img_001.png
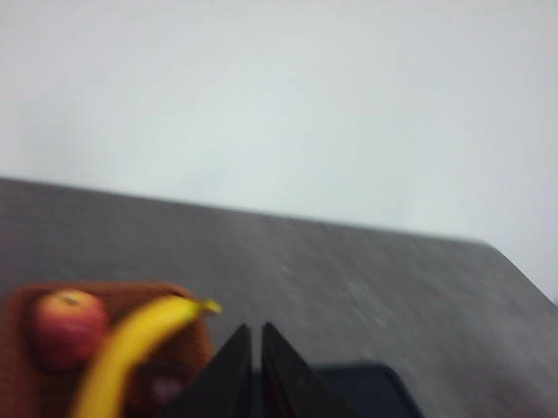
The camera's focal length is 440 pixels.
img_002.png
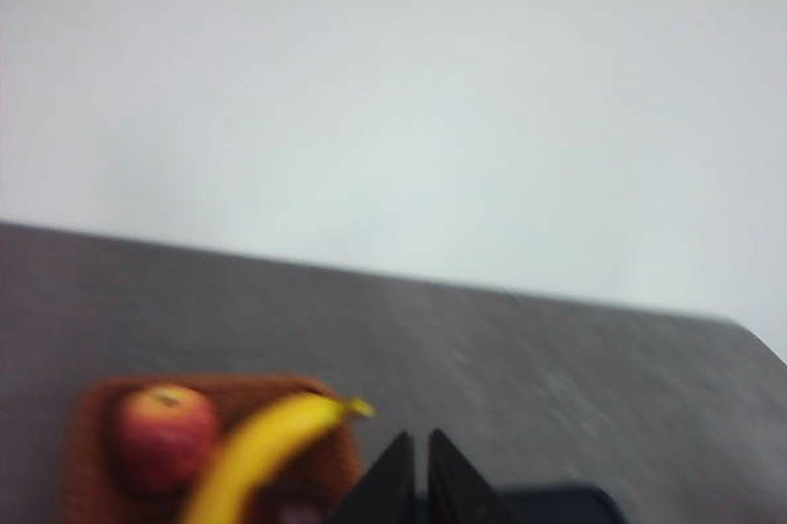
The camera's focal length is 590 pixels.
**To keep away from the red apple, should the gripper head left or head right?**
Right.

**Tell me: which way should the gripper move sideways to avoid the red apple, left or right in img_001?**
Right.

